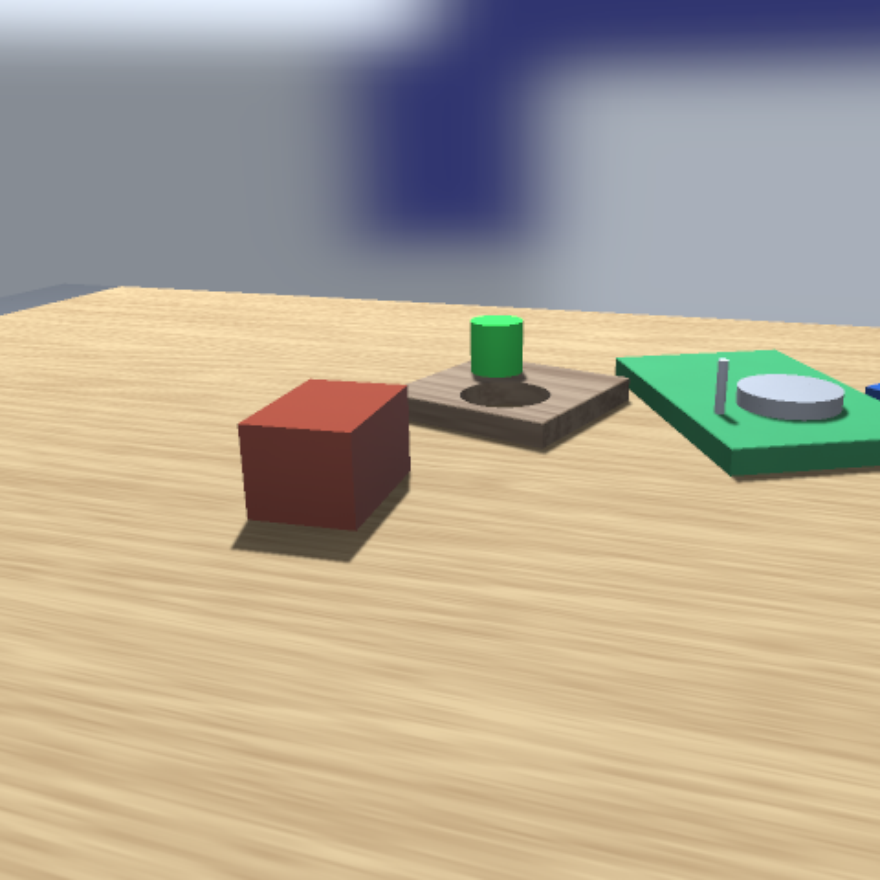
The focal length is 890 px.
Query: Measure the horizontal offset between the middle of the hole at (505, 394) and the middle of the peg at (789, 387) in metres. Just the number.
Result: 0.12
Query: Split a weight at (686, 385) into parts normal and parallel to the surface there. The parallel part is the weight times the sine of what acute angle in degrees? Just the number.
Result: 0
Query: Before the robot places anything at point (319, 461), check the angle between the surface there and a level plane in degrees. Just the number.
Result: 90
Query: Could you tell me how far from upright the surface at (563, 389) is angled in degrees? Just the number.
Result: 90
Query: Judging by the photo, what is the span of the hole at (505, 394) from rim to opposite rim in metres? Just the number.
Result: 0.04
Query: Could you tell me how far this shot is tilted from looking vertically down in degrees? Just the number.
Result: 71
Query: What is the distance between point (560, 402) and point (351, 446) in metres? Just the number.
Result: 0.13
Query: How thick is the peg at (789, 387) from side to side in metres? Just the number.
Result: 0.04
